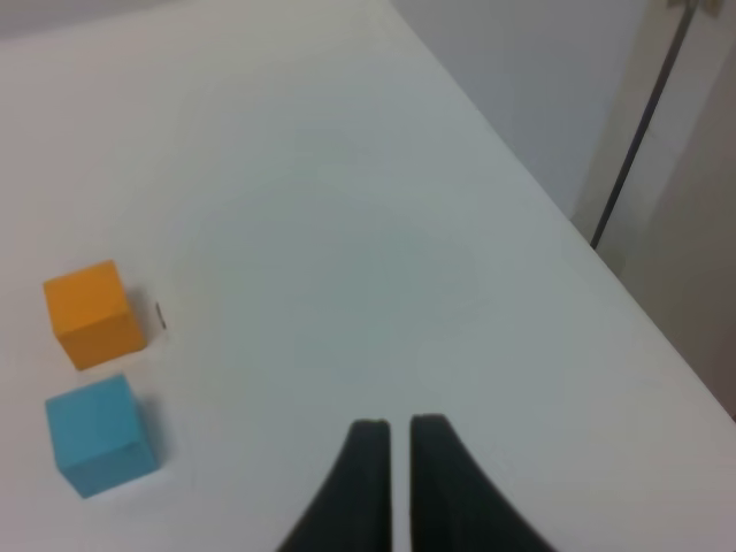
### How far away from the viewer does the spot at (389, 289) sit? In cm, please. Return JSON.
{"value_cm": 43.8}

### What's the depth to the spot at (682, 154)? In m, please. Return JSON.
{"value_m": 0.394}

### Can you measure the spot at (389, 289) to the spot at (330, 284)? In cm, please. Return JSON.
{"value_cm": 3.8}

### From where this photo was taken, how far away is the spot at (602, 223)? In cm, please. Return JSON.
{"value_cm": 47.8}

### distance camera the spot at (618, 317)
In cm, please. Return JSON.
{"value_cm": 41.9}

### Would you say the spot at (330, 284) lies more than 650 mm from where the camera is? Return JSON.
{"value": false}

